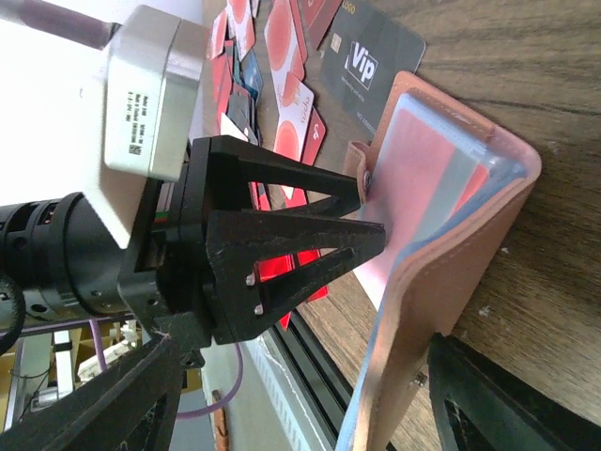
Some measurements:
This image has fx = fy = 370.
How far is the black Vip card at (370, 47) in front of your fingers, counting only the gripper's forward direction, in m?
~0.138 m.

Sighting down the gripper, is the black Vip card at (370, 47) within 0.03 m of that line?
Nope.

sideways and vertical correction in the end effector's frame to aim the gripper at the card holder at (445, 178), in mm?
Right: 53 mm / up: 30 mm.

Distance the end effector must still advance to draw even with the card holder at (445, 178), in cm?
~6.0 cm.

